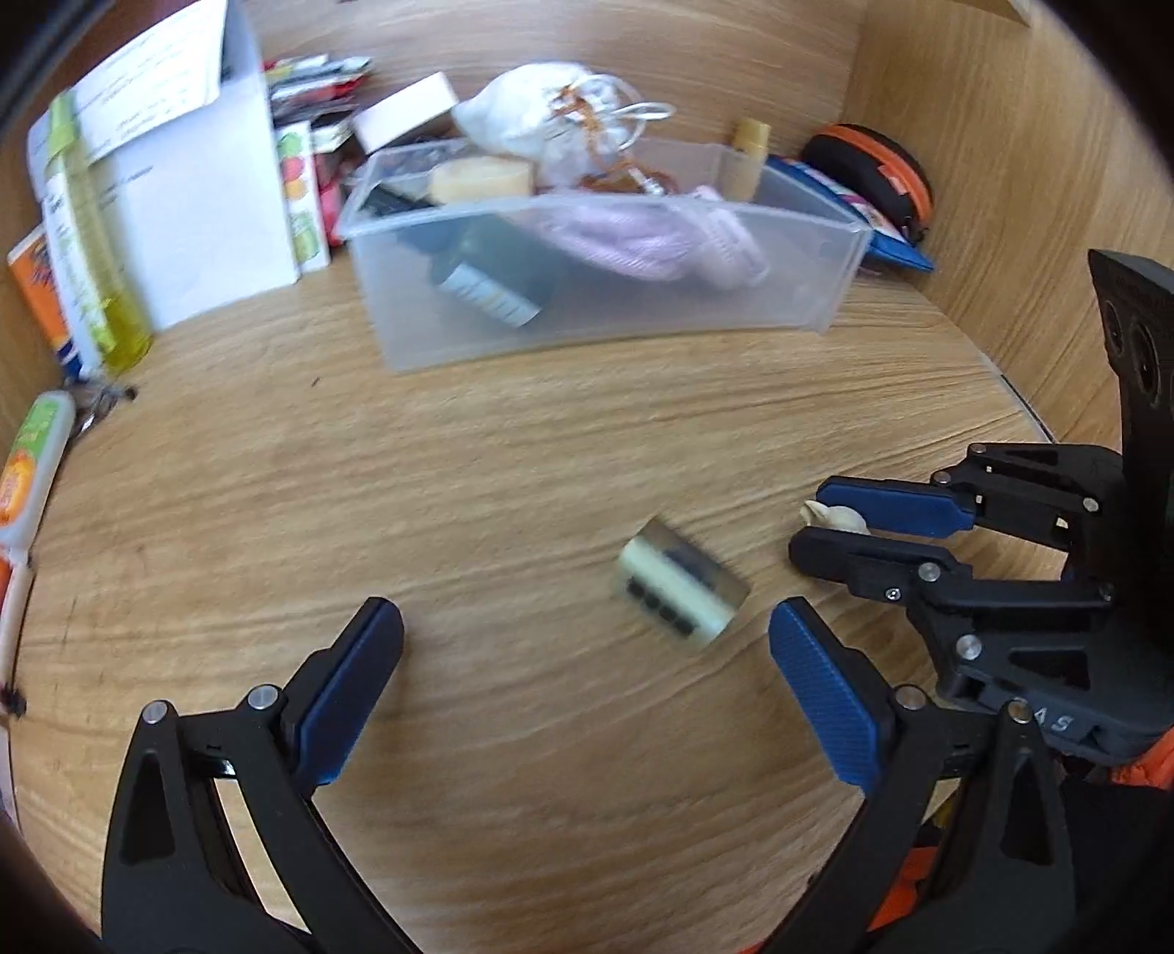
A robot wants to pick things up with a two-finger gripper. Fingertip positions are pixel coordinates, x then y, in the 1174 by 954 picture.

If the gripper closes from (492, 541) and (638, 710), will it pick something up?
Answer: No

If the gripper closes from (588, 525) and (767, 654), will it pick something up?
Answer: Yes

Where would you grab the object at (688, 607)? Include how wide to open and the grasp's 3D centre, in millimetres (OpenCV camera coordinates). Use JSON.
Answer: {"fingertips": [[652, 694], [685, 521]], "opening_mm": 57, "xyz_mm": [24, 36, 126]}

